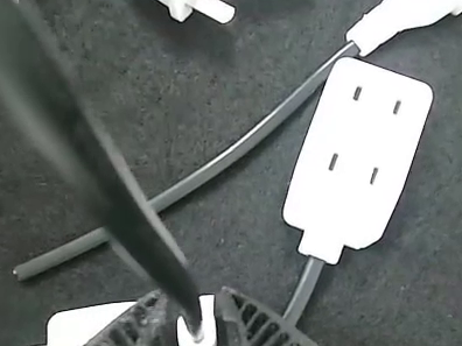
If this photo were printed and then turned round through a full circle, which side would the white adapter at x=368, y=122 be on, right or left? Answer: right
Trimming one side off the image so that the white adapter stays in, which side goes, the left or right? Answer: left
